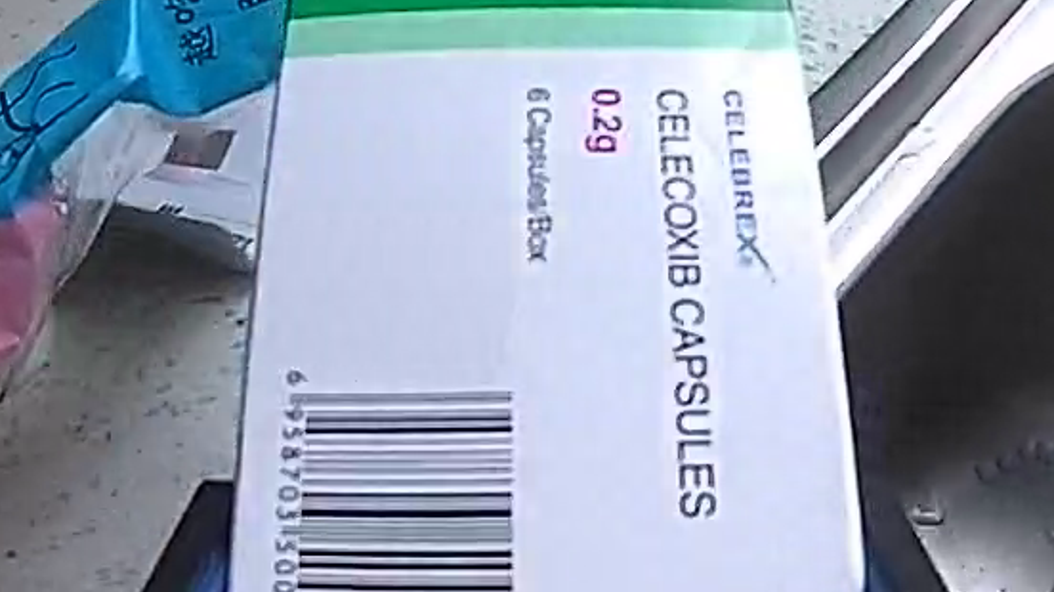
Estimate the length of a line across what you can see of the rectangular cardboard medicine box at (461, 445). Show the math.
True size ≈ 5.5 cm
Opposite edges: (242, 450), (849, 437)
Size in pixels = √((849 - 242)² + (450 - 437)²) = 607 px
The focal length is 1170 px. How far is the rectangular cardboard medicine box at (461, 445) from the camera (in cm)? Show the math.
Distance from the camera = focal length · true size / size in pixels = 1170 · 5.5 / 607 = 10.6 cm
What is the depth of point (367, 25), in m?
0.122
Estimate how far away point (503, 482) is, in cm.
10.0
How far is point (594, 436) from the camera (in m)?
0.101
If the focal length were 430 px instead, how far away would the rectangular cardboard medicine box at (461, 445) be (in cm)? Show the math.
Distance from the camera = focal length · true size / size in pixels = 430 · 5.5 / 607 = 3.9 cm
